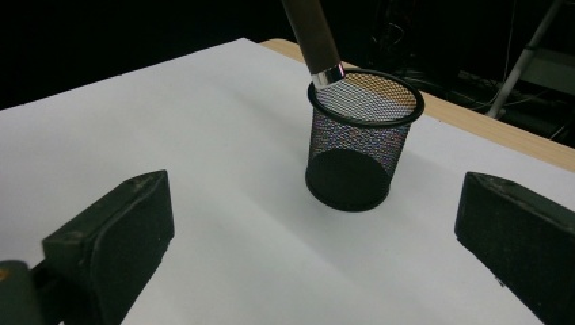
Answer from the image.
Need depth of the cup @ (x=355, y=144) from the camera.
0.214 metres.
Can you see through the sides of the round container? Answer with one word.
Yes
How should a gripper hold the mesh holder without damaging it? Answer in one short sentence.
Grip it gently around the sides so the thin wire mesh doesn't bend.
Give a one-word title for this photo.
Workspace
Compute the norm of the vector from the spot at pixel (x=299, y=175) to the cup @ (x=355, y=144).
0.097 metres.
